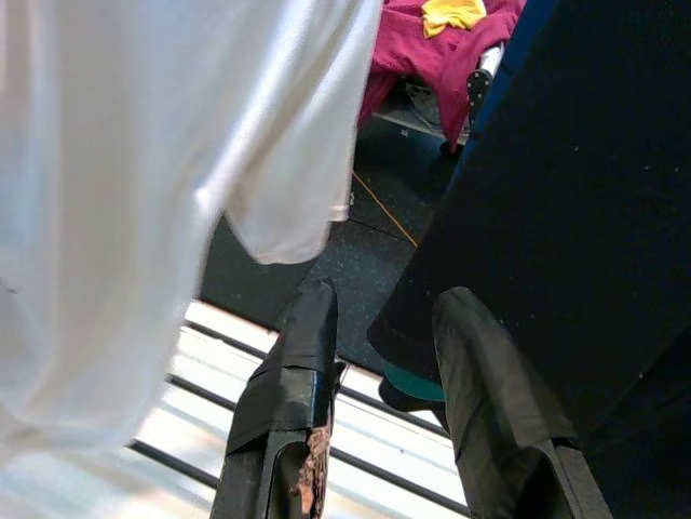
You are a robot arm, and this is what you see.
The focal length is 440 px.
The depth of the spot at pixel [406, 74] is 100.3 cm.
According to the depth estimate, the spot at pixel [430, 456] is 72.2 cm from the camera.
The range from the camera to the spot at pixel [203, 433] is 68.5 cm.
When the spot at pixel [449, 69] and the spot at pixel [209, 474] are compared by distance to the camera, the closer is the spot at pixel [209, 474].
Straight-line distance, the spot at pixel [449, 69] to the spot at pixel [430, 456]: 79.7 cm.
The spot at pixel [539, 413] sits 6.5 cm from the camera.
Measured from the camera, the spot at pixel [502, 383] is 6.9 cm away.
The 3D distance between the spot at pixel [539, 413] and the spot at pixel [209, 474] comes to 69.6 cm.
